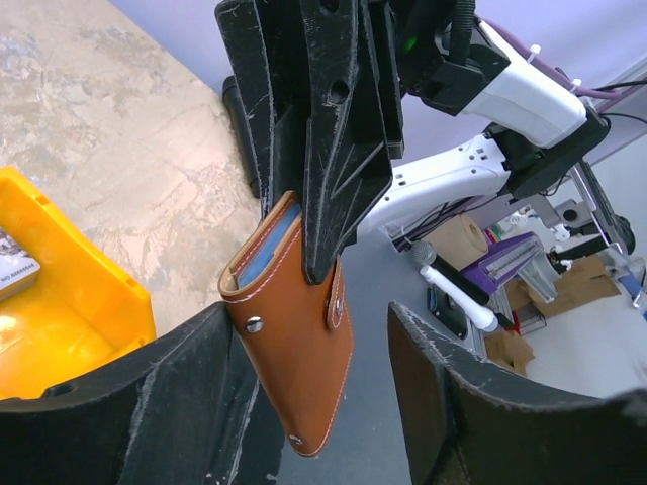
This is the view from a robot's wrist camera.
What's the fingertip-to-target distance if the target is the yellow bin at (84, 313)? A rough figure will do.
about 0.28 m
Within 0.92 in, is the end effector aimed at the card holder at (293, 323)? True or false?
true
